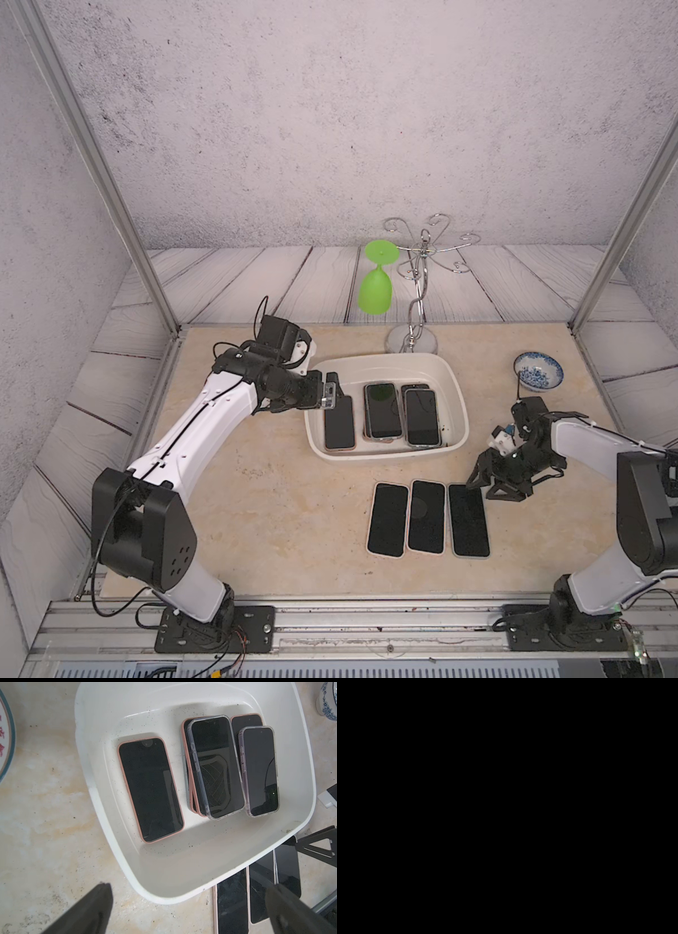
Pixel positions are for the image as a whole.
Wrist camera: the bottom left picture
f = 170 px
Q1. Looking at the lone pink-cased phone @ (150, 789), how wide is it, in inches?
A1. Approximately 2.8 inches

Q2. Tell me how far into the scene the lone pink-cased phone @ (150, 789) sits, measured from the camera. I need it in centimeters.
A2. Approximately 25.5 centimeters

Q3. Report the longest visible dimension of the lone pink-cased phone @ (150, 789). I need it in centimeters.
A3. Approximately 14.7 centimeters

